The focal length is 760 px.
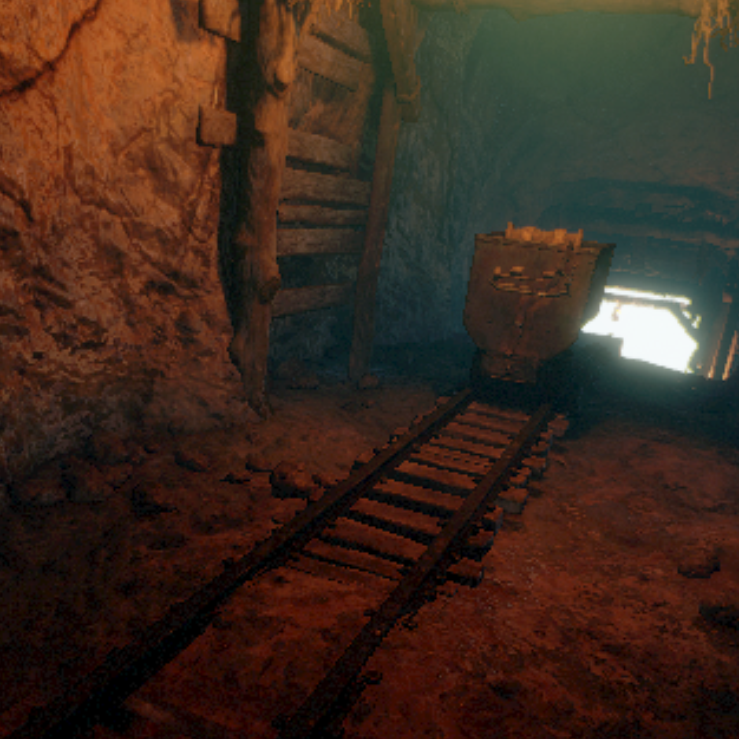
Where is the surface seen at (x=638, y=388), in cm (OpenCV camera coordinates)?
(340, 33, 1003)

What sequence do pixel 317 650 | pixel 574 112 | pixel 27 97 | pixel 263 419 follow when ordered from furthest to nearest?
1. pixel 574 112
2. pixel 263 419
3. pixel 27 97
4. pixel 317 650

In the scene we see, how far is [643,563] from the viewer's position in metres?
4.65

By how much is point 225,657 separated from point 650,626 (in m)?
2.24

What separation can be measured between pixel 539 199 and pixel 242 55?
36.6ft

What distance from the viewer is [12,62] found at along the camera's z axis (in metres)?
4.32

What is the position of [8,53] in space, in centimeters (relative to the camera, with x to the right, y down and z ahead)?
(-193, -163, 429)

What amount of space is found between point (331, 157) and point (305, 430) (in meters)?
2.84

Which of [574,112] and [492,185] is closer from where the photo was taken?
[574,112]

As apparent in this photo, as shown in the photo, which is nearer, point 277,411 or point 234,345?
point 234,345

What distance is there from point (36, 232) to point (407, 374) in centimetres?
559

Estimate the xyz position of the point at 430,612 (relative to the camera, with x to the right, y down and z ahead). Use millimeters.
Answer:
(280, 1118, 3330)

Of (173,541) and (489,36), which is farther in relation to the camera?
(489,36)

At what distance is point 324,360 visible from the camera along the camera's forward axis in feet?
31.6

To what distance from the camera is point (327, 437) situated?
6230 millimetres

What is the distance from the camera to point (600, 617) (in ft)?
12.4

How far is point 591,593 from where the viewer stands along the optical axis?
4071 millimetres

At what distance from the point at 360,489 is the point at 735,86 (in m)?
10.4

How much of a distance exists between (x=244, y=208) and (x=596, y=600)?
3857mm

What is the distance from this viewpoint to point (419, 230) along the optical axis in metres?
11.5

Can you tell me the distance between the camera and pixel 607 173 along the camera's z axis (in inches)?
618

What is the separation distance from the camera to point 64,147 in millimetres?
4676

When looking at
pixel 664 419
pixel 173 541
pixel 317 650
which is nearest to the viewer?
pixel 317 650
